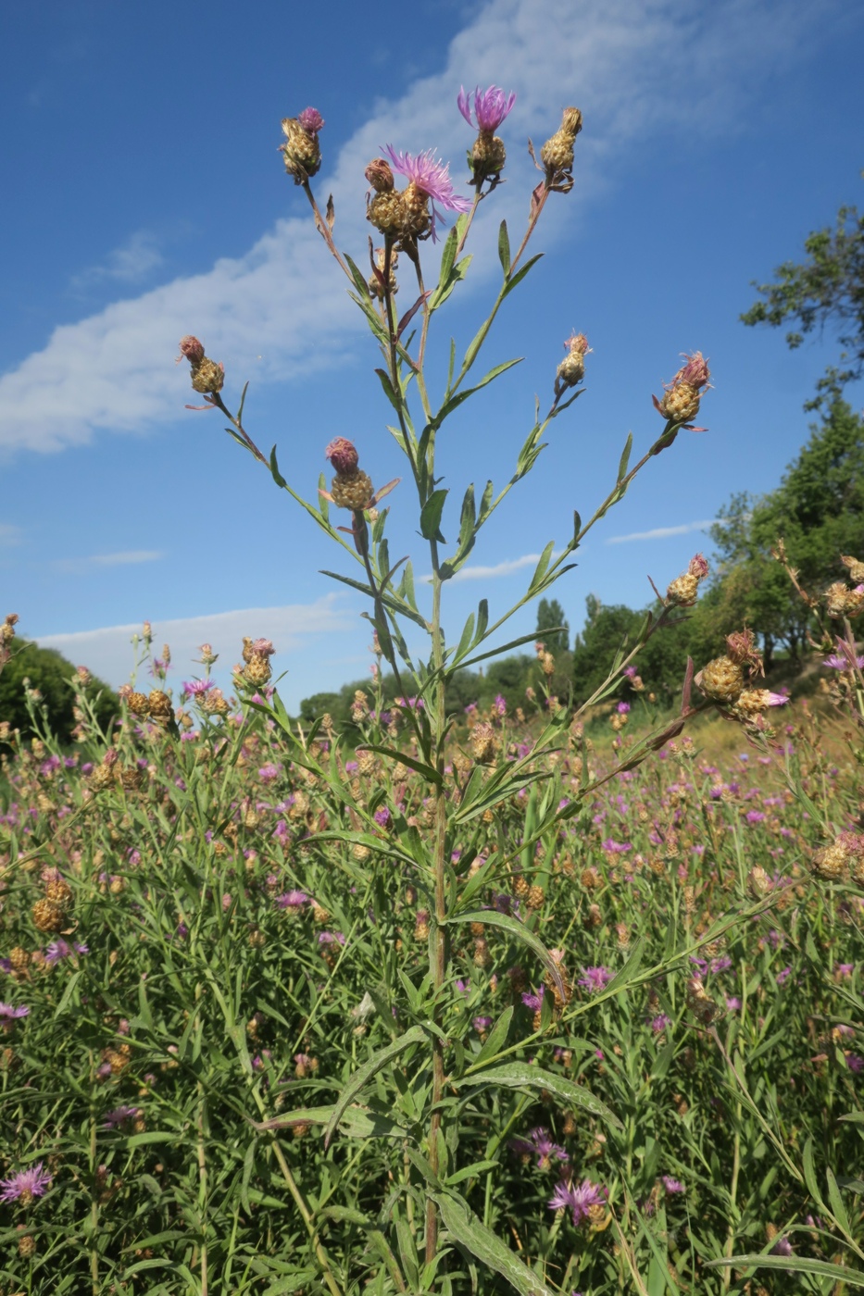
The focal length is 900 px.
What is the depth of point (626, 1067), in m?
0.484
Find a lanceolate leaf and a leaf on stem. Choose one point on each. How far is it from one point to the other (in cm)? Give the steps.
Lanceolate leaf: at (540, 1081), depth ≈ 32.4 cm
Leaf on stem: at (369, 1073), depth ≈ 30.9 cm
Gap across the image ≈ 6.1 cm
Depth gap = 32.4 - 30.9 = 1.5 cm
Straight-line distance = √(gap across the image² + depth gap²) = √(6.1² + 1.5²) = 6.3 cm
